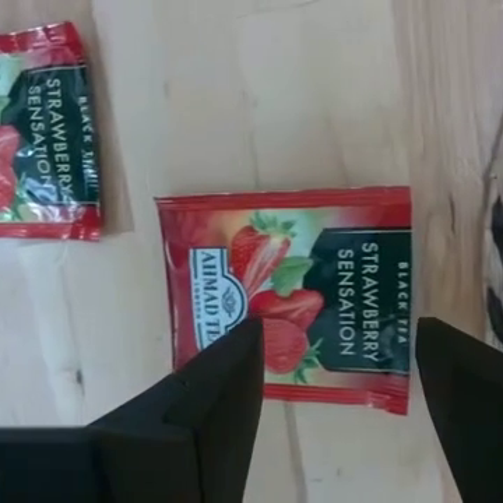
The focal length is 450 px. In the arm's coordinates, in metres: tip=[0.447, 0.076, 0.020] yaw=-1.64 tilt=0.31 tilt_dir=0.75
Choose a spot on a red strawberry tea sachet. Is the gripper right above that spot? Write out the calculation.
Red strawberry tea sachet: pixel (291, 259)
Spot straight below the gripper: (351, 307)
Offset right in the image ≈ -0.018 m
Offset up in the image ≈ 0.013 m
Image right, in the arm's axes = (cos(yaw), sin(yaw)) = (cos(-1.64), sin(-1.64)) = (-0.069, -0.998)
Image up, in the arm's axes = (-sin(yaw), cos(yaw)) = (0.998, -0.069)
Move = offset right · image right + offset up · image up = -0.018 · (-0.069, -0.998) + 0.013 · (0.998, -0.069) = (0.014, 0.017) m
New position = tip + move = (0.447, 0.076) + (0.014, 0.017) = (0.461, 0.093) m
Length of the move = √(0.014² + 0.017²) = 0.022 m
Lined up (within 0.02 m)? 0.022 ≥ 0.02, so no
